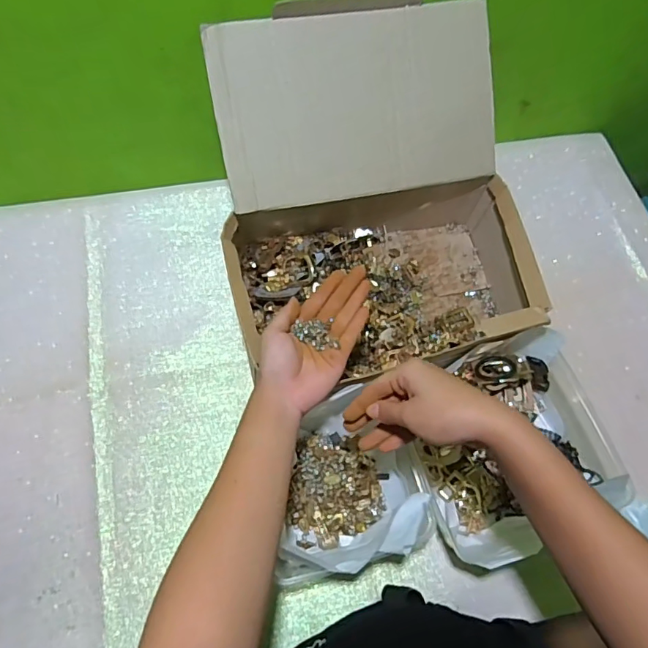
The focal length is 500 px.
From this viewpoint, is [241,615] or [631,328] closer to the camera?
[241,615]

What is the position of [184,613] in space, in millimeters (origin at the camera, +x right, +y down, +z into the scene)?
(-85, 176, 310)

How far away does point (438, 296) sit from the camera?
647mm

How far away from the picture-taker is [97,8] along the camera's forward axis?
0.49 meters

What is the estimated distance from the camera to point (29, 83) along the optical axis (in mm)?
534

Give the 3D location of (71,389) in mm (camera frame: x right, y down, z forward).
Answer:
(-284, 73, 571)

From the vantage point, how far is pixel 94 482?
531 mm

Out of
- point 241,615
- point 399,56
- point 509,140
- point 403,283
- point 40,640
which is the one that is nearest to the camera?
point 241,615

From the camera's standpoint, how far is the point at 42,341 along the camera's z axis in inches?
23.42

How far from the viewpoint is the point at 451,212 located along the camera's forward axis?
67.3 cm

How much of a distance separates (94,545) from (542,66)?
2.648 ft

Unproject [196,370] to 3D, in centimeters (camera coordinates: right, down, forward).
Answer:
(-14.8, 5.4, 58.9)

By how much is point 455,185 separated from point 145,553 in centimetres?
53.6

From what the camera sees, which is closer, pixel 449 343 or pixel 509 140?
pixel 449 343

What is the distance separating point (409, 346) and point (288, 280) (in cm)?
16.6

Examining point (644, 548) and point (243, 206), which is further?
point (243, 206)

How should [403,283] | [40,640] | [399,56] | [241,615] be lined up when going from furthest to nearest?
[403,283] > [399,56] > [40,640] > [241,615]

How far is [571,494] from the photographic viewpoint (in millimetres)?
336

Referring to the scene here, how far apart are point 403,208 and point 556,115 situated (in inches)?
13.26

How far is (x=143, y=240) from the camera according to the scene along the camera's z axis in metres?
0.67

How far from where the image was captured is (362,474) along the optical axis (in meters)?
0.53

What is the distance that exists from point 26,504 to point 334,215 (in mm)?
460

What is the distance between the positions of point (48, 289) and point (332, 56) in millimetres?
439
